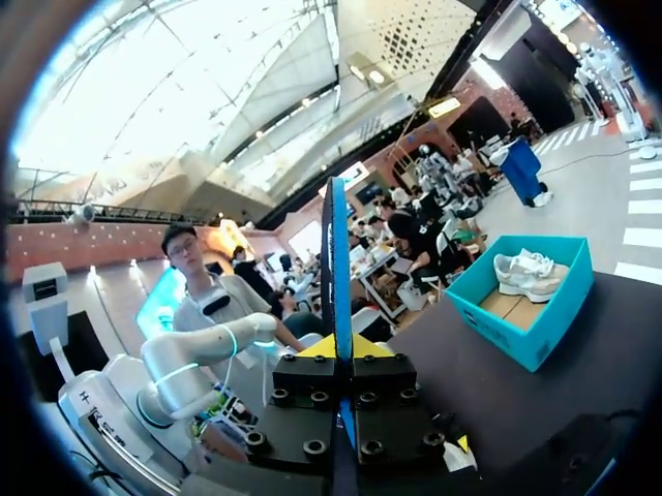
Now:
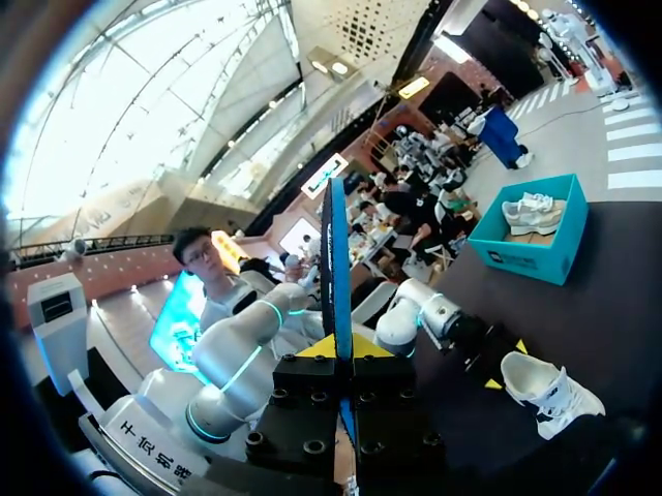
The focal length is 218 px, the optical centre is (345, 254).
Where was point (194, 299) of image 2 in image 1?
[179, 288]
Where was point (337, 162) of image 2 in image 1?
[358, 171]
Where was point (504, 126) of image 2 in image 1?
[527, 160]
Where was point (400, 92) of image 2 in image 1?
[430, 110]
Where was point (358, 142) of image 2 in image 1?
[382, 153]
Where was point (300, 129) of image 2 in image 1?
[329, 131]
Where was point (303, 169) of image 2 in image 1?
[325, 172]
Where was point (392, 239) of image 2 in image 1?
[392, 260]
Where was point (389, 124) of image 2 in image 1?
[416, 140]
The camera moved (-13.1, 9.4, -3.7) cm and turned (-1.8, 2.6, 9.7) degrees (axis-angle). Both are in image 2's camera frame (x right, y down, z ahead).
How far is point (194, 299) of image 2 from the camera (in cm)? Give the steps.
In image 1: (179, 288)
Lens distortion: too large to triangulate
Estimated depth ~ 115.0 cm
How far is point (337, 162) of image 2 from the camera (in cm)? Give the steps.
In image 1: (358, 171)
Lens distortion: small
Corrected for the turn = (358, 171) rotated by (1.8, -2.6, -9.7) degrees = (333, 163)
Shift in x = 333 - 337 = -4 px, too small to triangulate
Estimated depth ~ 704.4 cm
